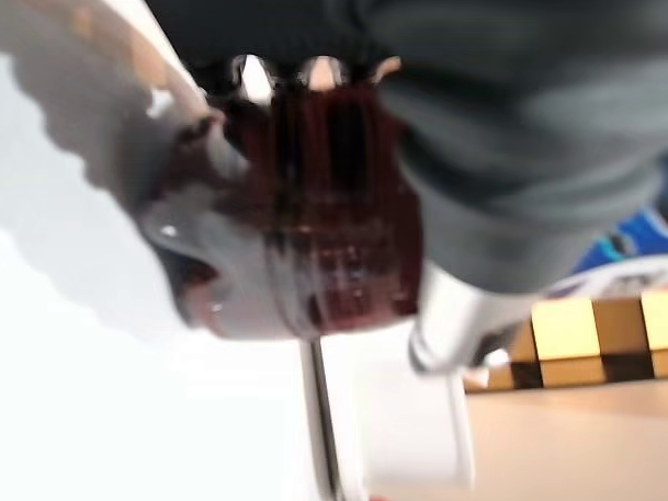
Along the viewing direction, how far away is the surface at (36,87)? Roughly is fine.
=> approximately 78 mm
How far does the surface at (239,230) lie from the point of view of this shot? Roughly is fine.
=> approximately 98 mm
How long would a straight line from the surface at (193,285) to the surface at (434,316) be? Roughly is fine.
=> approximately 76 mm
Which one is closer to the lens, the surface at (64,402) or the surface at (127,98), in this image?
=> the surface at (64,402)
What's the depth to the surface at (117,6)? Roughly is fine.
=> approximately 108 mm
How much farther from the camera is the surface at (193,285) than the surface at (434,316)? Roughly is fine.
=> approximately 26 mm
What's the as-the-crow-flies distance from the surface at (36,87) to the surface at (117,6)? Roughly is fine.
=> approximately 48 mm
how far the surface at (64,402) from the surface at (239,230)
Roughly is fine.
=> approximately 56 mm
